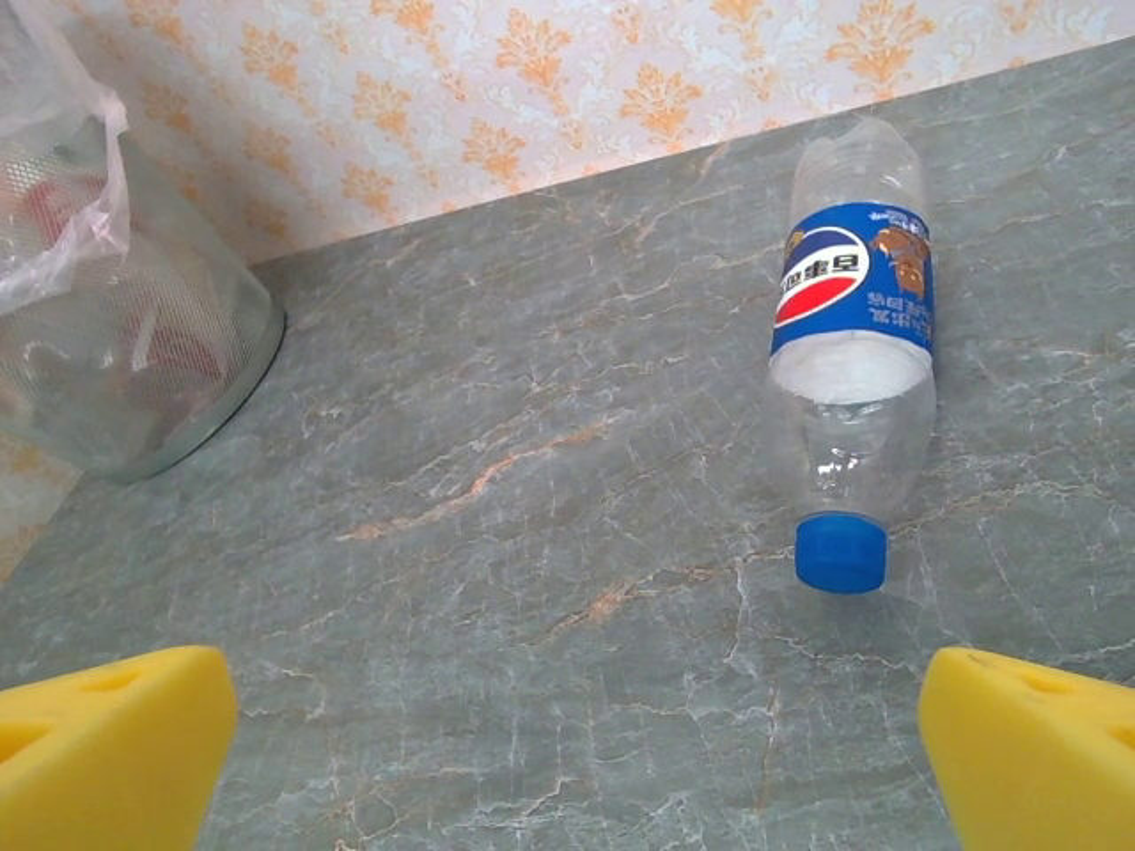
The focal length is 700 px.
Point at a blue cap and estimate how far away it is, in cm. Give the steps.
Position in the image: (841, 548)
Opposite edges: (797, 553), (885, 553)
Size in pixels = 885 - 797 = 88 px
Actual size ≈ 2.9 cm
Distance = focal length · actual size / size in pixels = 700 · 2.9 / 88 = 23.1 cm
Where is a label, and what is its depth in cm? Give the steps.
Position in the image: (857, 273)
Opposite edges: (783, 279), (932, 275)
Size in pixels = √((932 - 783)² + (279 - 275)²) = 149 px
Actual size ≈ 6.0 cm
Distance = focal length · actual size / size in pixels = 700 · 6.0 / 149 = 28.2 cm
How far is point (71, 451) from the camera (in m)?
0.528
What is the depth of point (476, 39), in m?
0.481
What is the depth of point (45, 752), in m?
0.064
